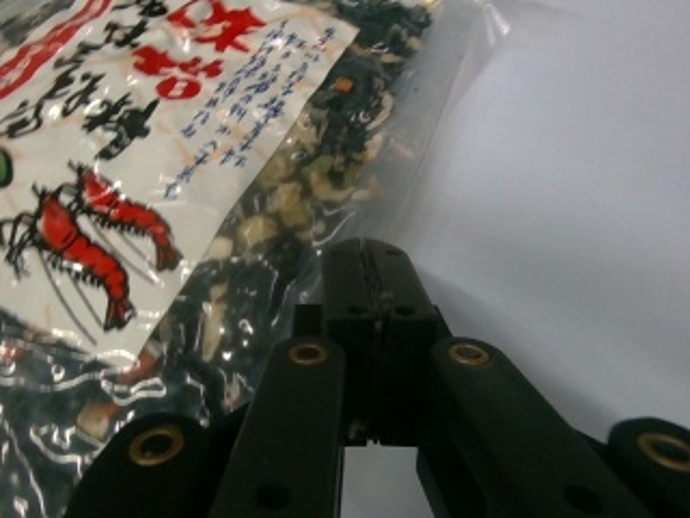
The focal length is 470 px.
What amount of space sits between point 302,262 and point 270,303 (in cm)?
1.1

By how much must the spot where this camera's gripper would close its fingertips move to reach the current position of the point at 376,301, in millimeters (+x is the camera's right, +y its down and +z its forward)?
(4, -1, -32)

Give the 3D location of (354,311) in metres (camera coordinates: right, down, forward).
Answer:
(0.001, 0.009, 0.079)

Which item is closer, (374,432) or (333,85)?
(374,432)

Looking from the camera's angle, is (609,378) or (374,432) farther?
(609,378)

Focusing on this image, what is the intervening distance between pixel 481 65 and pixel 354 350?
117mm

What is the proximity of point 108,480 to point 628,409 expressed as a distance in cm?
10.5

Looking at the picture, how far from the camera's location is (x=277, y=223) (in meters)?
0.098

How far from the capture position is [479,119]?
0.145 metres

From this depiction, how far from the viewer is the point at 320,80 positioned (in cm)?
14.1

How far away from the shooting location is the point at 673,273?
119 mm

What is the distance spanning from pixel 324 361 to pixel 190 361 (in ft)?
0.113

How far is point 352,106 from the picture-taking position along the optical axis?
132 mm

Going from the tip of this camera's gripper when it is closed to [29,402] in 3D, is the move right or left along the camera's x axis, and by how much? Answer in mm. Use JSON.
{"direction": "left", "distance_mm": 60}

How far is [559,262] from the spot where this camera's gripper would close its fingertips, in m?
0.055

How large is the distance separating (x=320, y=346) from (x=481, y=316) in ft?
0.195

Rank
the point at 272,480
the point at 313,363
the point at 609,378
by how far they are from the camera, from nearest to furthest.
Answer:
the point at 272,480 → the point at 313,363 → the point at 609,378

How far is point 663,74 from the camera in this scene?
0.146 meters

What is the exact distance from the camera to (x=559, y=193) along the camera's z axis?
13.1 cm

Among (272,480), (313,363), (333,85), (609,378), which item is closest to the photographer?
(272,480)

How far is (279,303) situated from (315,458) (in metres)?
0.047

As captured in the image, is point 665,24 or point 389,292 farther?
point 665,24

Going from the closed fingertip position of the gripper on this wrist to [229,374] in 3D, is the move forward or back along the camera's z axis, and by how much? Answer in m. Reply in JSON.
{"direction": "back", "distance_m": 0.022}

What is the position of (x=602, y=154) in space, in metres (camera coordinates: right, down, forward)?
(0.072, -0.029, 0.136)

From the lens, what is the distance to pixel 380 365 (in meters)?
0.078

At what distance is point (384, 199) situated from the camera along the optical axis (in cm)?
11.4

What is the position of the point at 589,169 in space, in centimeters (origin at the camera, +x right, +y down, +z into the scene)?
(6.7, -2.5, 13.4)
